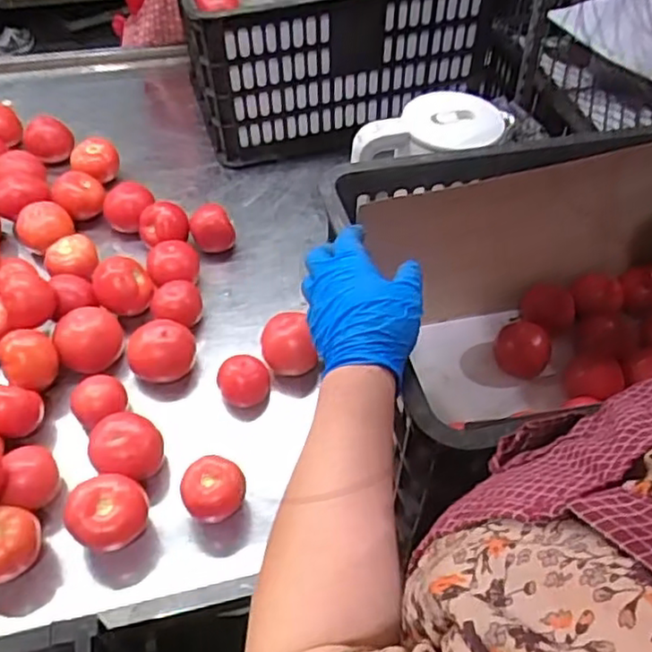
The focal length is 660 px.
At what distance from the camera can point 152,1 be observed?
3.819 feet

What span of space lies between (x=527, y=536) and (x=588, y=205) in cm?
55.1

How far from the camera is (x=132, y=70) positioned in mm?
1237

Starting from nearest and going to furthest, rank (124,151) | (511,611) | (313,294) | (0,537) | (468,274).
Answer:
(511,611)
(313,294)
(0,537)
(468,274)
(124,151)

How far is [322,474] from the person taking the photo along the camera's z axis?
0.415 metres

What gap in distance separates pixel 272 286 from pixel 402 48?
0.425 meters

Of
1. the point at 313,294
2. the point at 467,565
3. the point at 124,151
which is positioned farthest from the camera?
the point at 124,151

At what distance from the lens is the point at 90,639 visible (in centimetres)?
45.1

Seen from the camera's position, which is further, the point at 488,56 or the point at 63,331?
the point at 488,56

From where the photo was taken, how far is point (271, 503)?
0.732 metres

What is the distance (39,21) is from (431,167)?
2304 mm

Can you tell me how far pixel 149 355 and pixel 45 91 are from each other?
0.709m

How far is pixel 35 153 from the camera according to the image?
1073mm

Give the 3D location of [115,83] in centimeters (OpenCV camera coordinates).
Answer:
(-39.1, -44.9, 122.5)

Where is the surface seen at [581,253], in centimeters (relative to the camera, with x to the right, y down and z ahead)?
(30.5, -8.7, 78.8)

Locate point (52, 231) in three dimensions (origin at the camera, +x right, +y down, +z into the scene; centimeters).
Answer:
(-38.8, -13.4, 93.8)

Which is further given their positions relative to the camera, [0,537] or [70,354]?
[70,354]

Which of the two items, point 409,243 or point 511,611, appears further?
point 409,243

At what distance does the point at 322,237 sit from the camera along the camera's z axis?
3.279 feet

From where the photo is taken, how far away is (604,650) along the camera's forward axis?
0.601ft

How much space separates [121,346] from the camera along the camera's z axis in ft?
2.702

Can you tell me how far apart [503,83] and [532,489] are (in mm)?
912

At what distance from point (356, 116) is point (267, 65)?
0.187 meters
